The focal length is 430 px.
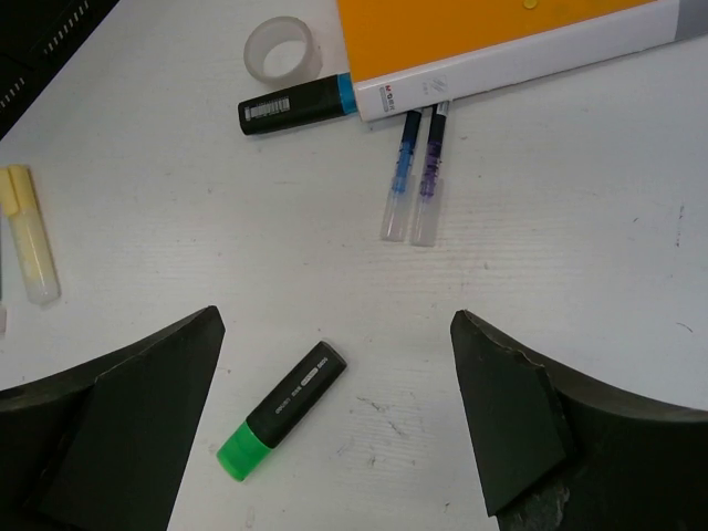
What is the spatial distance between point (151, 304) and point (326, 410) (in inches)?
6.10

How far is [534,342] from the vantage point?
0.257 meters

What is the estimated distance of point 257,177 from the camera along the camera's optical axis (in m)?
0.310

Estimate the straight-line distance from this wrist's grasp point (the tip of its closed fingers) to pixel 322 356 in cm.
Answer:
13.1

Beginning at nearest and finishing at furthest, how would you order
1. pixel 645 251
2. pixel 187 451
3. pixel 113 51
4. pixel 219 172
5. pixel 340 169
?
pixel 187 451
pixel 645 251
pixel 340 169
pixel 219 172
pixel 113 51

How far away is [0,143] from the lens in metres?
0.372

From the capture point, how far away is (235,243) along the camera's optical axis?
0.310m

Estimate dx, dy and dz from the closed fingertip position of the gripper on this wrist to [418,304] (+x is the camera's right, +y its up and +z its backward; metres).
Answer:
(0.047, -0.004, -0.126)

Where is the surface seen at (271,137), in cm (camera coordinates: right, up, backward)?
(-5.9, 9.6, -31.0)

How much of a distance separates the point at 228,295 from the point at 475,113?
207 millimetres

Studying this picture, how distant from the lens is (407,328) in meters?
0.276

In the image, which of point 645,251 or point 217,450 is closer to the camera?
point 645,251

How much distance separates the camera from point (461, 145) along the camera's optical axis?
0.908ft

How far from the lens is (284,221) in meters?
0.302

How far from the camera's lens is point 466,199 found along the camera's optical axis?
27.3 centimetres

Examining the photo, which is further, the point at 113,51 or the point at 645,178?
the point at 113,51

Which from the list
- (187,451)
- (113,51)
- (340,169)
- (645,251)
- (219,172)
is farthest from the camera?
(113,51)

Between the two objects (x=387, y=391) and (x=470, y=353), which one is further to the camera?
(x=387, y=391)

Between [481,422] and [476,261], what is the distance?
0.534ft

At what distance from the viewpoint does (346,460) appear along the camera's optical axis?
0.911ft

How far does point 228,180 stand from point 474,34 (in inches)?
7.47

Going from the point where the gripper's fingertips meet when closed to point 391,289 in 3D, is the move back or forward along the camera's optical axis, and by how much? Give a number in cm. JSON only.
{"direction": "forward", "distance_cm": 13.1}

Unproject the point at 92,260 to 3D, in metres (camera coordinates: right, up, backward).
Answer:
(-0.207, 0.009, -0.339)

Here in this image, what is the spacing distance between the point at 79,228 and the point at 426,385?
29.6 cm

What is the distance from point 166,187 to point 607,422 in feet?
1.093

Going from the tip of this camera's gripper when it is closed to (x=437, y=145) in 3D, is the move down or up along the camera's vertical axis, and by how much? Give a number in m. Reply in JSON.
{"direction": "up", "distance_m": 0.096}

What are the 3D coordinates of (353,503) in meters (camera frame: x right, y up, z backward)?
(-0.001, -0.148, -0.274)
